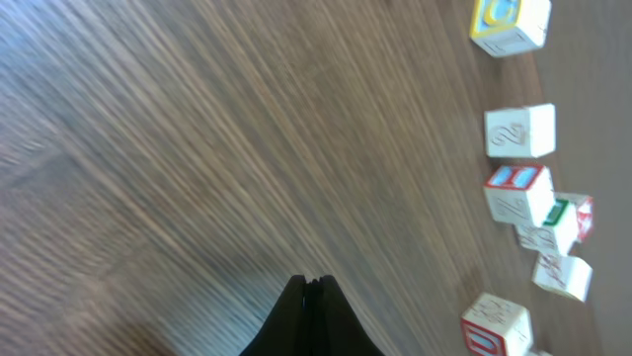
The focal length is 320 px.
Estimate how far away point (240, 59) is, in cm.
12.0
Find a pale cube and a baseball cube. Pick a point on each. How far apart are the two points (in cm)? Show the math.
Pale cube: pixel (520, 127), depth ~ 19.6 cm
Baseball cube: pixel (497, 319), depth ~ 20.5 cm
Offset in the image plane ~ 12.3 cm
Depth offset = 20.5 - 19.6 = 0.9 cm
Straight-line distance = sqrt(offset in the image plane**2 + depth offset**2) = sqrt(12.3**2 + 0.9**2) = 12.3 cm
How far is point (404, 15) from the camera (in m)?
0.166
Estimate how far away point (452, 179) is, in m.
0.200
